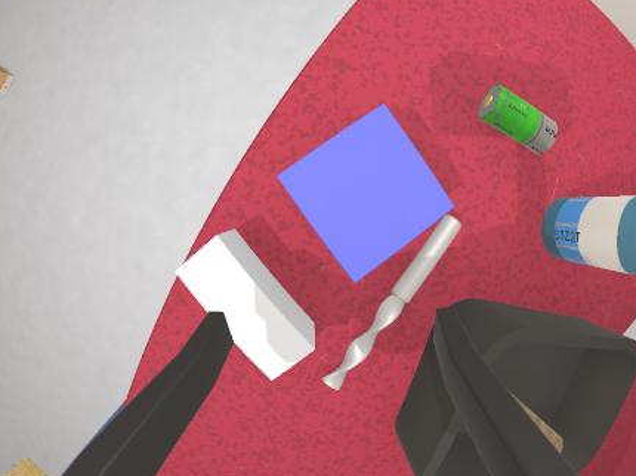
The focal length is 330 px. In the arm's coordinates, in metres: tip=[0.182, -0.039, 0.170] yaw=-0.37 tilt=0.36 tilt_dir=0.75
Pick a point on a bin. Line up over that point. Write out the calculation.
Bin: pixel (530, 373)
Where the gripper would land: (322, 283)
Offset right in the image ≈ 0.151 m
Offset up in the image ≈ -0.094 m
Image right, in the arm's axes = (cos(yaw), sin(yaw)) = (cos(-0.37), sin(-0.37)) = (0.932, -0.362)
Image up, in the arm's axes = (-sin(yaw), cos(yaw)) = (0.362, 0.932)
Move = offset right · image right + offset up · image up = 0.151 · (0.932, -0.362) + (-0.094) · (0.362, 0.932) = (0.107, -0.142) m
Target = tip + move = (0.182, -0.039) + (0.107, -0.142) = (0.289, -0.181) m
Distance to move = √(0.107² + (-0.142)²) = 0.178 m
Lined up before moving (within 0.02 m)? 0.178 ≥ 0.02, so no
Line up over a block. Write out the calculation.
Block: pixel (250, 303)
Where the gripper would land: (322, 283)
Offset right in the image ≈ -0.036 m
Offset up in the image ≈ 0.001 m
Image right, in the arm's axes = (cos(yaw), sin(yaw)) = (cos(-0.37), sin(-0.37)) = (0.932, -0.362)
Image up, in the arm's axes = (-sin(yaw), cos(yaw)) = (0.362, 0.932)
Move = offset right · image right + offset up · image up = -0.036 · (0.932, -0.362) + 0.001 · (0.362, 0.932) = (-0.033, 0.014) m
Target = tip + move = (0.182, -0.039) + (-0.033, 0.014) = (0.149, -0.025) m
Distance to move = √((-0.033)² + 0.014²) = 0.036 m
Lined up before moving (within 0.02 m)? 0.036 ≥ 0.02, so no
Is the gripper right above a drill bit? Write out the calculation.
Drill bit: pixel (398, 296)
Where the gripper would land: (322, 283)
Offset right in the image ≈ 0.043 m
Offset up in the image ≈ -0.009 m
Image right, in the arm's axes = (cos(yaw), sin(yaw)) = (cos(-0.37), sin(-0.37)) = (0.932, -0.362)
Image up, in the arm's axes = (-sin(yaw), cos(yaw)) = (0.362, 0.932)
Move = offset right · image right + offset up · image up = 0.043 · (0.932, -0.362) + (-0.009) · (0.362, 0.932) = (0.037, -0.024) m
Target = tip + move = (0.182, -0.039) + (0.037, -0.024) = (0.219, -0.063) m
Distance to move = √(0.037² + (-0.024)²) = 0.044 m
Lined up (within 0.02 m)? 0.044 ≥ 0.02, so no
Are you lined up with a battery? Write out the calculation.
Battery: pixel (518, 119)
Where the gripper would land: (322, 283)
Offset right in the image ≈ 0.122 m
Offset up in the image ≈ 0.094 m
Image right, in the arm's axes = (cos(yaw), sin(yaw)) = (cos(-0.37), sin(-0.37)) = (0.932, -0.362)
Image up, in the arm's axes = (-sin(yaw), cos(yaw)) = (0.362, 0.932)
Move = offset right · image right + offset up · image up = 0.122 · (0.932, -0.362) + 0.094 · (0.362, 0.932) = (0.148, 0.043) m
Target = tip + move = (0.182, -0.039) + (0.148, 0.043) = (0.330, 0.004) m
Distance to move = √(0.148² + 0.043²) = 0.154 m
Lined up (within 0.02 m)? 0.154 ≥ 0.02, so no
